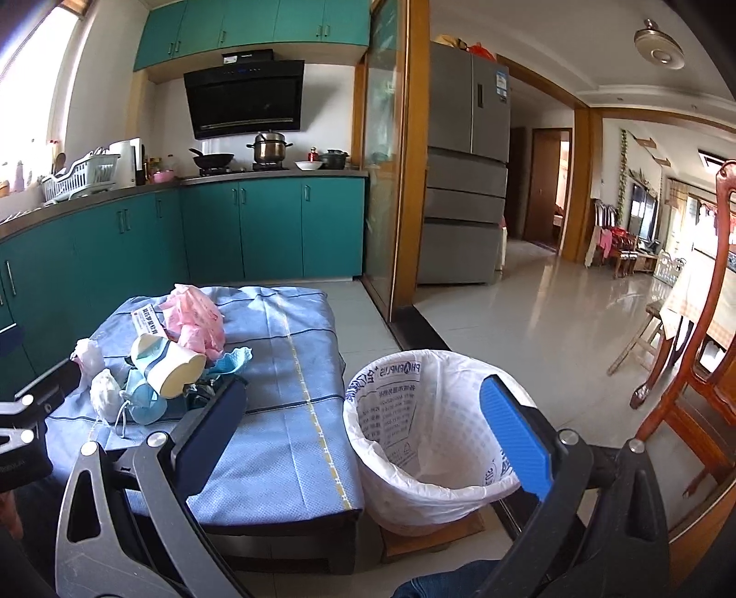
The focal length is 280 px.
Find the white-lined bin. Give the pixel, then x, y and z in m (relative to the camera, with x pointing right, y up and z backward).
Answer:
(432, 442), at (0.134, -0.285, -0.502)

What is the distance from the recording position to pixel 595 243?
9.456 feet

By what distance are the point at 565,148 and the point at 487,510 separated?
5.58 m

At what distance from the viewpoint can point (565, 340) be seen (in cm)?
143.8

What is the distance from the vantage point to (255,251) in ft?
5.99

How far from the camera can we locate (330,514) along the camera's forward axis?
0.20 metres

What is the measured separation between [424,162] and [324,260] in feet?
3.17

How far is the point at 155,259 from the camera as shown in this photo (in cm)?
123.3

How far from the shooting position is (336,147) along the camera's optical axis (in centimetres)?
211.5

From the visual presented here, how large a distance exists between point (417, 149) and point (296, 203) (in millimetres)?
864

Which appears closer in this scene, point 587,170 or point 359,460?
point 359,460

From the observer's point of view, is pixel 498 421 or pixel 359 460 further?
pixel 359 460

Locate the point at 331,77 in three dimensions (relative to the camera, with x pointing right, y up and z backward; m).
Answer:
(-0.285, 1.891, -1.858)

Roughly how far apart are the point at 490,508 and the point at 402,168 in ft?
4.36

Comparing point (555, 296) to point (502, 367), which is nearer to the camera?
point (502, 367)

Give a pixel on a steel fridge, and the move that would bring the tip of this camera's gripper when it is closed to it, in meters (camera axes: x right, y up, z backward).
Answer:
(463,201), offset (0.696, 0.721, -1.702)

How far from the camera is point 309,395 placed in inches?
13.87

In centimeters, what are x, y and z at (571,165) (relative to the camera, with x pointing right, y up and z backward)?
(305.5, 198.0, -302.1)

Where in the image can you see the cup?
[173, 367]

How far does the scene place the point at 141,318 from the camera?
14.28 inches

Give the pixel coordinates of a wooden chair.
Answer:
(689, 358)
